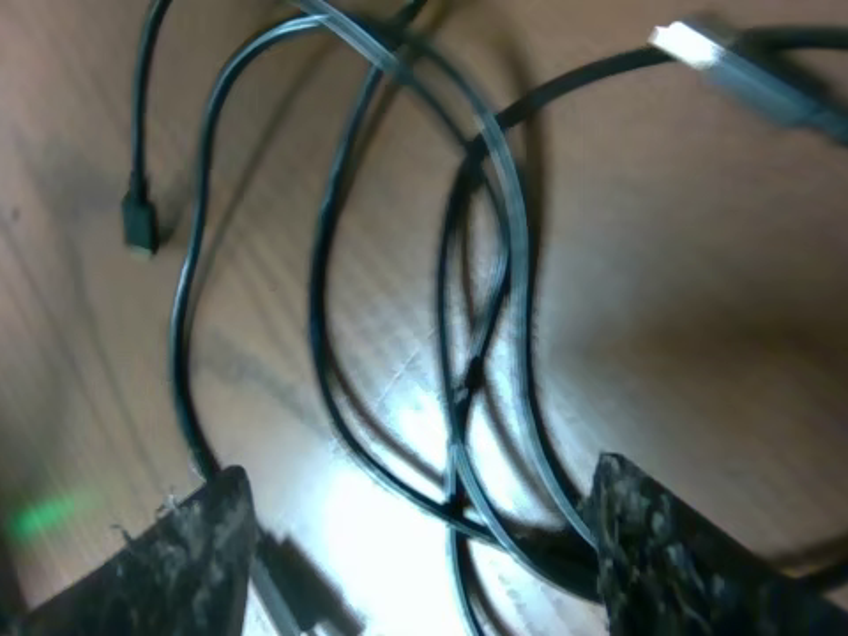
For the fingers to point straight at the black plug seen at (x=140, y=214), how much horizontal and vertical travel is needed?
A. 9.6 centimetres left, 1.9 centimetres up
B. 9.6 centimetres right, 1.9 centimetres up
A.
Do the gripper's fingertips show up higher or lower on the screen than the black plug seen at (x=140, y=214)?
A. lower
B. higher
A.
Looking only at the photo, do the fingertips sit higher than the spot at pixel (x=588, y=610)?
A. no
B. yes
B.
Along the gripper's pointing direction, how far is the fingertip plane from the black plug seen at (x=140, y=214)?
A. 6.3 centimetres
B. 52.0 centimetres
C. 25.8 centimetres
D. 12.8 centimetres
D.
